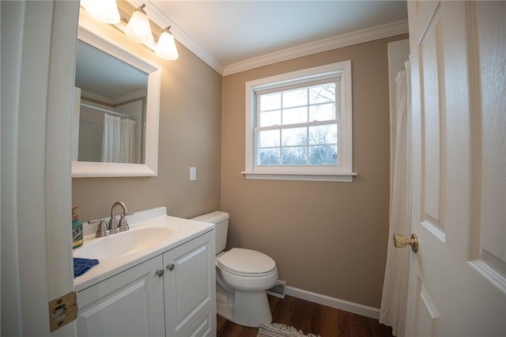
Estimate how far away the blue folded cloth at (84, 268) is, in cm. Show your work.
Endpoints: (73, 262), (99, 262)
Actual size ≈ 9.8 cm
Apparent size = 99 - 73 = 26 px
Focal length ≈ 180 px
Distance = focal length · actual size / apparent size = 180 · 9.8 / 26 = 67.8 cm
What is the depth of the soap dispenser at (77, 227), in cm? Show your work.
Endpoints: (76, 206), (76, 248)
Actual size ≈ 19.7 cm
Apparent size = 248 - 206 = 42 px
Distance = focal length · actual size / apparent size = 180 · 19.7 / 42 = 84.4 cm
